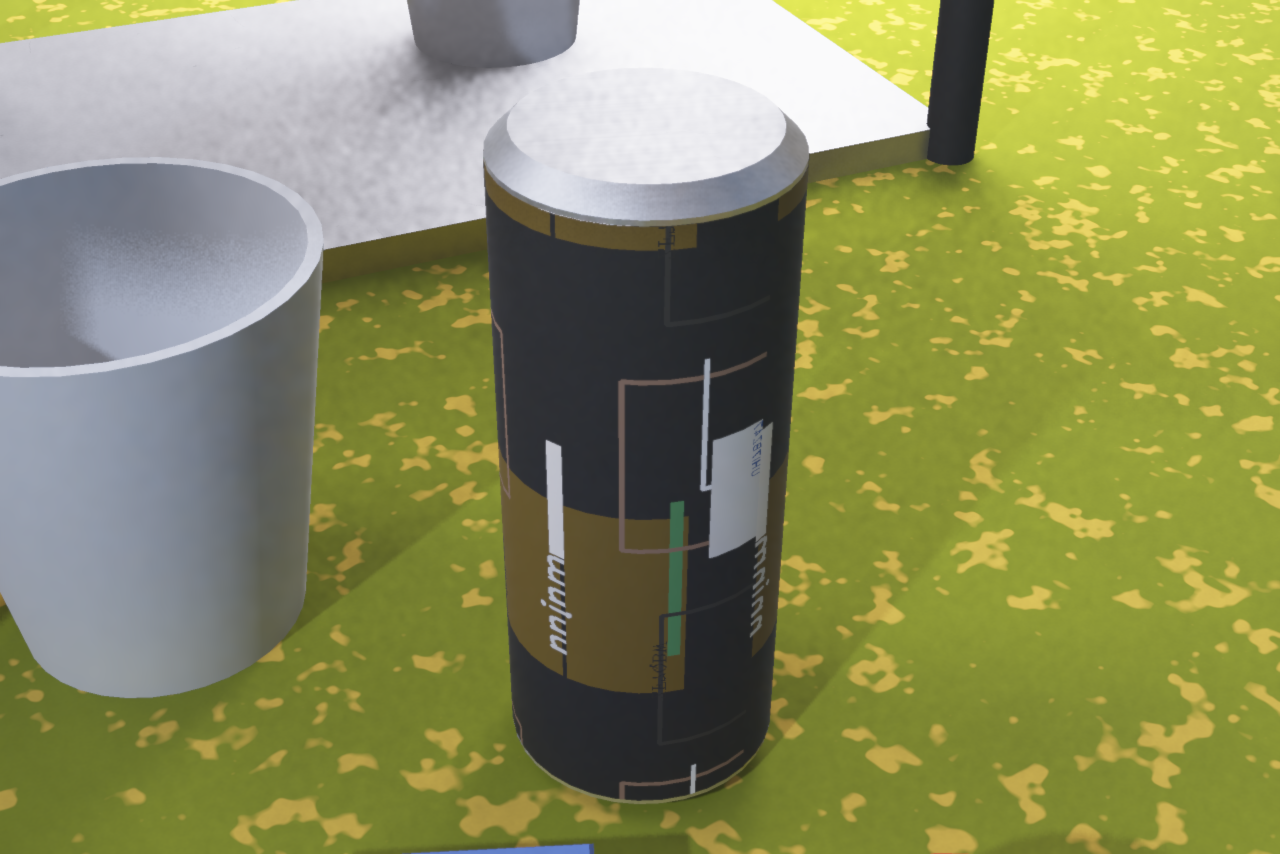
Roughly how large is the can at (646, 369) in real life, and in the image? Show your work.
True size ≈ 13.8 cm
Endpoints: (646, 68), (646, 803)
Size in pixels = 803 - 68 = 735 px
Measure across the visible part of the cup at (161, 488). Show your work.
True size ≈ 11.5 cm
Endpoints: (161, 695), (162, 157)
Size in pixels = √((162 - 161)² + (695 - 157)²) = 538 px
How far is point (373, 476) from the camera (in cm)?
41.0
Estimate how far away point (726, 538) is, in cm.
28.5
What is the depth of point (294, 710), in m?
0.343
